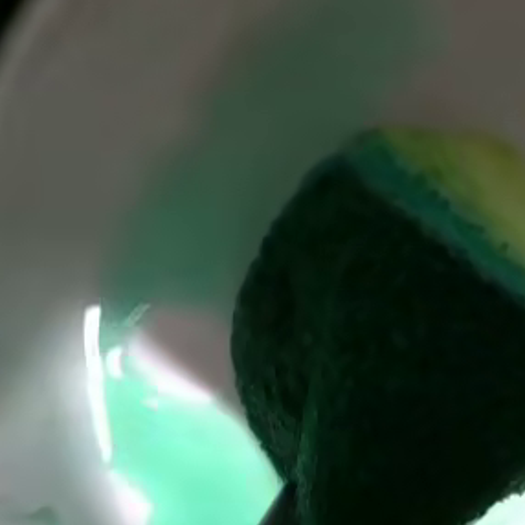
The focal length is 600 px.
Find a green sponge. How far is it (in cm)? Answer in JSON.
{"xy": [454, 379], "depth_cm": 6.8}
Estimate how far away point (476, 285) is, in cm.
6.9
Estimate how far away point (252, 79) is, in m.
0.074
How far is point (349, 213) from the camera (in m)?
0.075
